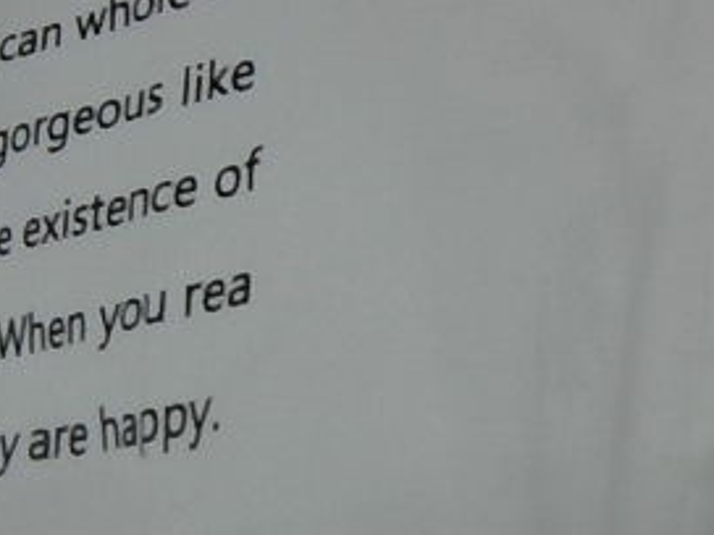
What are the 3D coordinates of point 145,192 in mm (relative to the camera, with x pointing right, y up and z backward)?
(-39, 14, -231)

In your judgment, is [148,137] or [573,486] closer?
[573,486]

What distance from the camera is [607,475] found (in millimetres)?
192

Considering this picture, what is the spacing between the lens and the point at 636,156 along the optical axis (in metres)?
0.197

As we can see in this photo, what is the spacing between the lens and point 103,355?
23.4cm

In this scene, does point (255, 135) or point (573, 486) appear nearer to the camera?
point (573, 486)

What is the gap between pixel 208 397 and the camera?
22.6cm

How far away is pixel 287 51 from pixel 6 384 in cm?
8.4

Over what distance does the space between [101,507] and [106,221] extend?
54mm

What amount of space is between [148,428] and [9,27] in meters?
0.082

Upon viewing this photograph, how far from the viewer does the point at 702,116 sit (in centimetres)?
19.5

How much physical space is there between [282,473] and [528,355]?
50 millimetres

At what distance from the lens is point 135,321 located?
23.1 centimetres

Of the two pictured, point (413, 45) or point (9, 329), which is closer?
point (413, 45)

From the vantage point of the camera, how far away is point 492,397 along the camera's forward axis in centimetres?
20.5

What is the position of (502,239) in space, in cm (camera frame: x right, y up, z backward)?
(2.5, 0.5, -20.5)

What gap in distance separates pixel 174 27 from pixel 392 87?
0.045 metres

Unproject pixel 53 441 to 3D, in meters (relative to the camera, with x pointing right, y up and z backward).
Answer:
(-0.057, -0.033, -0.238)

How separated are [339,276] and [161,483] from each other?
52 mm

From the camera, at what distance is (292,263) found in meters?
0.219

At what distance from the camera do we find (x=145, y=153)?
231mm
